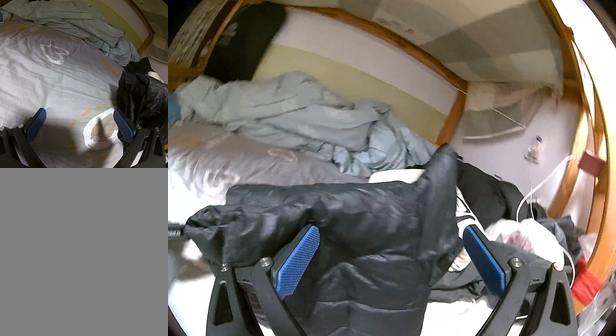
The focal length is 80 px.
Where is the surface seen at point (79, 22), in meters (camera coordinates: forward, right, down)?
(0.459, -0.022, -0.453)

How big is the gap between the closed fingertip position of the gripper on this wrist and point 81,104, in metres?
0.022

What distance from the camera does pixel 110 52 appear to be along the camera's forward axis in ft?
2.306

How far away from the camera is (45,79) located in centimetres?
13.7

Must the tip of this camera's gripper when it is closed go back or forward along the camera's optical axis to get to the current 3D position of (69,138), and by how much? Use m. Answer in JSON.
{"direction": "back", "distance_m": 0.037}

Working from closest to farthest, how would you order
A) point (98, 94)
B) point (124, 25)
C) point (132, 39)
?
point (98, 94) < point (124, 25) < point (132, 39)

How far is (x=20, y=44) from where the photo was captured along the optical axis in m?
0.160

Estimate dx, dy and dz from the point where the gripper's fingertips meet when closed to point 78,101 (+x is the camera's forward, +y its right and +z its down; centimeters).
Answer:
(2.2, -0.3, -0.5)

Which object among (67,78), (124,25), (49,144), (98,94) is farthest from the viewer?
(124,25)

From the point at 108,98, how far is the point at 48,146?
18.8 cm

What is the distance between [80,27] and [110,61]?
35.6 centimetres

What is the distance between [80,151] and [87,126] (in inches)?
1.83

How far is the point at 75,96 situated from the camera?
0.511ft

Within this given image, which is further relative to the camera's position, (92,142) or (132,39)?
(132,39)

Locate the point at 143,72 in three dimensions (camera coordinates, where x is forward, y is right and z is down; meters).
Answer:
(0.630, 0.594, -0.114)

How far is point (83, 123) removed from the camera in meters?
0.125

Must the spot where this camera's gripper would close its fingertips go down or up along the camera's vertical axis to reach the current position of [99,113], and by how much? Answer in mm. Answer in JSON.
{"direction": "down", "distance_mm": 23}

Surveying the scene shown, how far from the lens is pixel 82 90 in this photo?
17.8 cm

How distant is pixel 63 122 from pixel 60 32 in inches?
23.44

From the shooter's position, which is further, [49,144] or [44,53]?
[44,53]

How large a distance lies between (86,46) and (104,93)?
1.294 ft

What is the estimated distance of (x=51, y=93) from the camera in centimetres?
12.9

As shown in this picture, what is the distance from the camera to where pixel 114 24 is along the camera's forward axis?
0.648 m

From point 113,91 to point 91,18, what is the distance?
55.0 centimetres

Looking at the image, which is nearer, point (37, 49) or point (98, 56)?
point (37, 49)

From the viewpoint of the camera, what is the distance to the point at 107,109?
0.182 metres

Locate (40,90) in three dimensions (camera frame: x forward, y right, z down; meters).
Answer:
(0.118, -0.071, 0.010)
